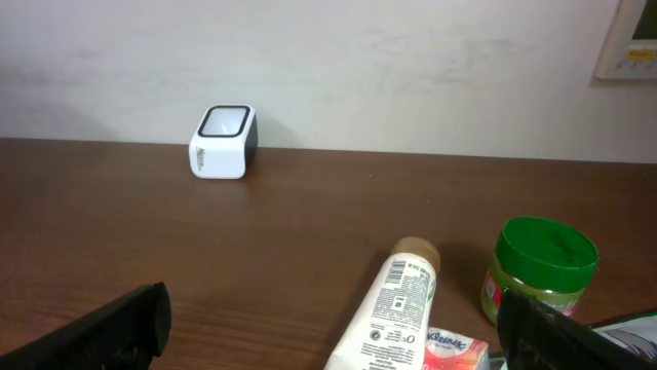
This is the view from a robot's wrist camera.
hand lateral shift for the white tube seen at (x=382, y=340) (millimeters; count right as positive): +40
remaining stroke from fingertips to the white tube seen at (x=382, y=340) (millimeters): 97
